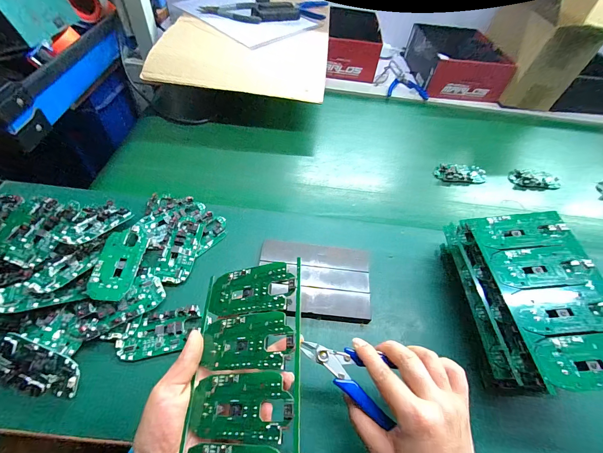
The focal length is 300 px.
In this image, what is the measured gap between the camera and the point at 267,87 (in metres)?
0.564

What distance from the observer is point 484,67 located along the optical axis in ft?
2.115

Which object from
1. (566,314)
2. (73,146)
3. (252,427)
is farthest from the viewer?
(73,146)

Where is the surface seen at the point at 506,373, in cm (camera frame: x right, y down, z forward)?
(21.2, 15.2, 30.8)

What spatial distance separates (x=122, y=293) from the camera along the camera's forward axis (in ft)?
1.135

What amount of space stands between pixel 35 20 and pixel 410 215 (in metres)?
0.725

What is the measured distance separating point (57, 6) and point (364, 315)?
2.490 ft

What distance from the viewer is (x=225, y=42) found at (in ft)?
1.984

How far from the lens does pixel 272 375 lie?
23.5cm

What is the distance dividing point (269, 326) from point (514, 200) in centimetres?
51.2

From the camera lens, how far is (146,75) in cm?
53.7

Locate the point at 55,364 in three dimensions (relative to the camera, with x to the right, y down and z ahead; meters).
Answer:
(-0.245, 0.136, 0.296)

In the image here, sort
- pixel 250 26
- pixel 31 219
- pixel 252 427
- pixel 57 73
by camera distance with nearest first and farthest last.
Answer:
pixel 252 427, pixel 31 219, pixel 57 73, pixel 250 26

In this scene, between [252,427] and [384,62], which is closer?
[252,427]

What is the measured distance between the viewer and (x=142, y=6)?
606mm

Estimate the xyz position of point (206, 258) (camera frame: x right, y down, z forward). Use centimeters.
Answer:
(-12.8, 4.3, 39.9)

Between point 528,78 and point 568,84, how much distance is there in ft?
0.268

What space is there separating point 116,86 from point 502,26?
3.030ft

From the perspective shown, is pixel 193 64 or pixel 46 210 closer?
pixel 46 210

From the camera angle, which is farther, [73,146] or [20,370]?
[73,146]

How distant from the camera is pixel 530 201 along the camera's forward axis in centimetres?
53.1

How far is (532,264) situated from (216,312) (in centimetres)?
34.2

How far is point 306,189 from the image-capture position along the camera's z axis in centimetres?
50.7
